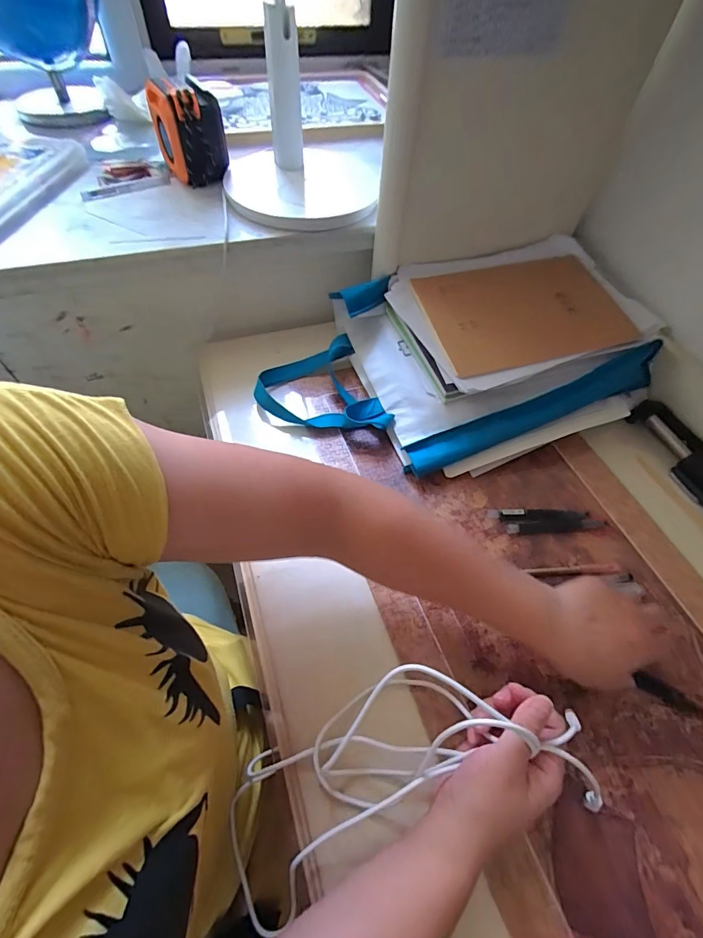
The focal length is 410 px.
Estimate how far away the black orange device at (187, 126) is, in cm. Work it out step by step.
Edge pixels: (186, 79), (214, 185)
True size across the view ≈ 14.9 cm
Size in the image = √((214 - 186)² + (185 - 79)²) = 110 px
Depth = focal length × true size / size in the image = 410 × 14.9 / 110 = 55.5 cm
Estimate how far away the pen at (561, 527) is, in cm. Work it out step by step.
Edge pixels: (506, 529), (604, 524)
True size across the view ≈ 11.1 cm
Size in the image = √((604 - 506)² + (529 - 524)²) = 98 px
Depth = focal length × true size / size in the image = 410 × 11.1 / 98 = 46.4 cm
